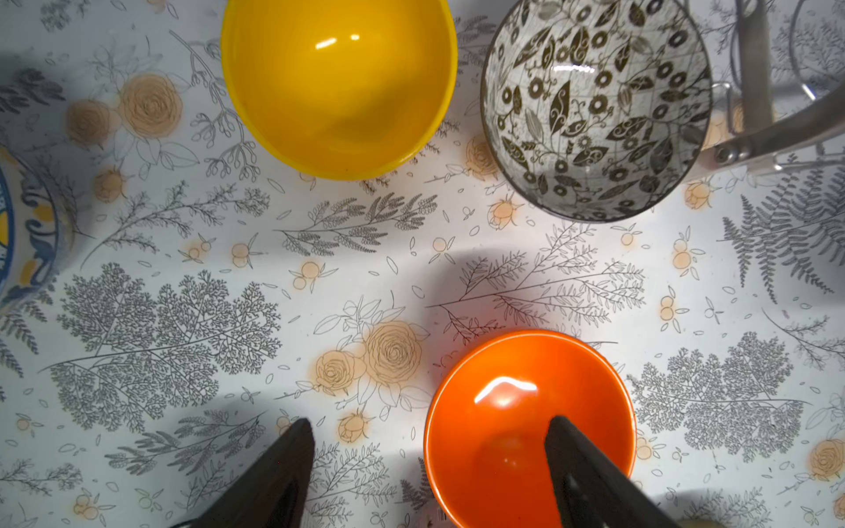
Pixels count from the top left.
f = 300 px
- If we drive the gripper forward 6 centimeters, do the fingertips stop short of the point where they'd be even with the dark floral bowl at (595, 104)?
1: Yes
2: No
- 1
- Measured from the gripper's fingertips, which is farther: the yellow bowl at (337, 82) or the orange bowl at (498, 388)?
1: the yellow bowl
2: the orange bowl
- 1
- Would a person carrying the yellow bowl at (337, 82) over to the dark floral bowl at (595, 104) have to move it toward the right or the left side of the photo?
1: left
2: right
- 2
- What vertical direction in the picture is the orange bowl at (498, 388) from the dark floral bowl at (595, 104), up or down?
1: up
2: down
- 2
